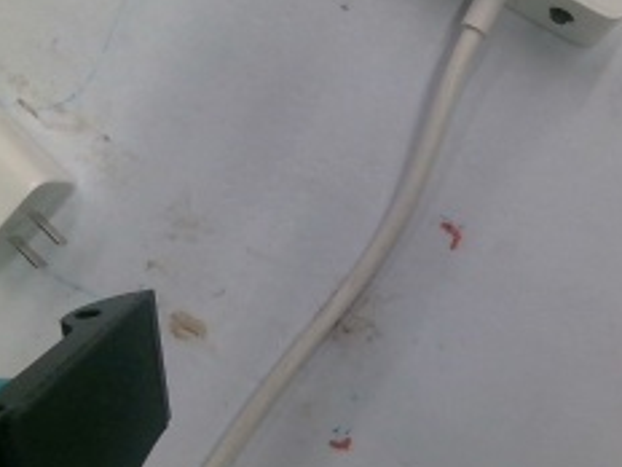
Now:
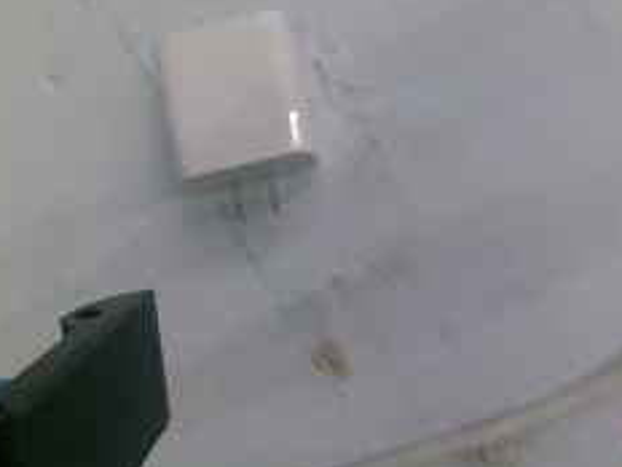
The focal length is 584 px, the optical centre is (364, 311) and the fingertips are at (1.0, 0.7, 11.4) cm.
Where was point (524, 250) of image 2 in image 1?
[275, 148]
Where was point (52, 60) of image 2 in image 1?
out of view
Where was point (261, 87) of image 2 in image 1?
out of view
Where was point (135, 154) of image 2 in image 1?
out of view
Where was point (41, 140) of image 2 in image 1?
out of view
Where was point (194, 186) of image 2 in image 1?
out of view
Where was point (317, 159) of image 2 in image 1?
[65, 182]
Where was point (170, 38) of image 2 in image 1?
out of view
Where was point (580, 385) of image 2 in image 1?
[380, 227]
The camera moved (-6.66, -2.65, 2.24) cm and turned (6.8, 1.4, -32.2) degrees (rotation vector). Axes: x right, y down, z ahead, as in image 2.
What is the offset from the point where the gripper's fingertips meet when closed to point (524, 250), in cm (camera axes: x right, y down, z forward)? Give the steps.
In image 1: (275, 148)
Lens distortion: small
Corrected for the turn = (275, 148) rotated by (-6.8, -1.4, 32.2) degrees = (343, 192)
Disparity in x = 343 - 524 = -181 px
Pixels from centre = 343 - 364 = -21 px
Depth = (focal length * move right - pixels from centre * move ahead) / disparity = (584 * (-6.66) - (-21) * 2.24) / (-181) = (-3889.44 - (-47.04)) / (-181) = -3842.4 / (-181) = 21.2 cm
Right of the camera = (x - centre x) * depth / focal length = (524 - 364) * 21.2 / 584 = 5.8 cm
Down from the camera = (y - centre y) * depth / focal length = (250 - 311) * 21.2 / 584 = -2.2 cm
Offset = (right, down, depth) - fingertips = (5.8, -2.2, 21.2) - (1.0, 0.7, 11.4) = (4.8, -2.9, 9.8) cm
If I closed now, would that point be between the fingertips? no
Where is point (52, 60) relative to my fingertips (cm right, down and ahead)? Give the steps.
In image 1: out of view, so can't triangulate
Estimated depth ≈ 22.4 cm
Right of the camera ≈ -12.1 cm
Down from the camera ≈ -9.7 cm
Offset = (right, down, depth) - fingertips = (-12.1, -9.7, 22.4) - (1.0, 0.7, 11.4) = (-13.1, -10.4, 11.0) cm
If I closed now, would that point be between the fingertips? no
